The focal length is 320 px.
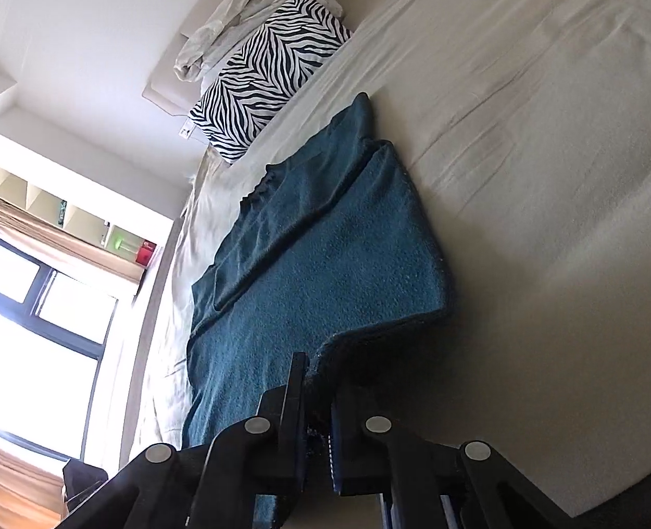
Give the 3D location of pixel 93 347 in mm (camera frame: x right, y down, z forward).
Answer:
(-2094, 719, 2272)

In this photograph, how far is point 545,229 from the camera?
0.162m

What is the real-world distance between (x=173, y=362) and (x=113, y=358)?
2209 mm

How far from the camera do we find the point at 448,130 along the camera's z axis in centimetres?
26.6

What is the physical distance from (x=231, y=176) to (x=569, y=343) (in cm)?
97.2

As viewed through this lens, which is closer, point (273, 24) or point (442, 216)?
point (442, 216)

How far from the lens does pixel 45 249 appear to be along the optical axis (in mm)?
2095

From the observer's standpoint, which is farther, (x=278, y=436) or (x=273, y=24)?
(x=273, y=24)

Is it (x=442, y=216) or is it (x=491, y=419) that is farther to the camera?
(x=442, y=216)

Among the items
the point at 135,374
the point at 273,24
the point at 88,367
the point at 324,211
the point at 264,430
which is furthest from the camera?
the point at 88,367

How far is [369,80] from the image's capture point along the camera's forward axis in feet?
1.511

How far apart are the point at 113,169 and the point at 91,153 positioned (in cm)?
27.2

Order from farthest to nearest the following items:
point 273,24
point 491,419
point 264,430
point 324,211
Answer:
point 273,24 → point 324,211 → point 491,419 → point 264,430

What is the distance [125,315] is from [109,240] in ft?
2.351

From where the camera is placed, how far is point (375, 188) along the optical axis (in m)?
0.320

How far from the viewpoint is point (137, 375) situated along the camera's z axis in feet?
4.631

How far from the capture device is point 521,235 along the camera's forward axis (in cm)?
17.5

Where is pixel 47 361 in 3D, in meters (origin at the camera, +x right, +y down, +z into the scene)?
(-2.381, 0.796, 1.876)

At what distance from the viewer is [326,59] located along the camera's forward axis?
78.6cm

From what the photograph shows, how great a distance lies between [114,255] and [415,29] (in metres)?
2.999

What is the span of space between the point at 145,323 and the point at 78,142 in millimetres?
1752

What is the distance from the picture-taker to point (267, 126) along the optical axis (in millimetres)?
891

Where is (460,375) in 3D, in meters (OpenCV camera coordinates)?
(0.082, 0.066, 0.174)
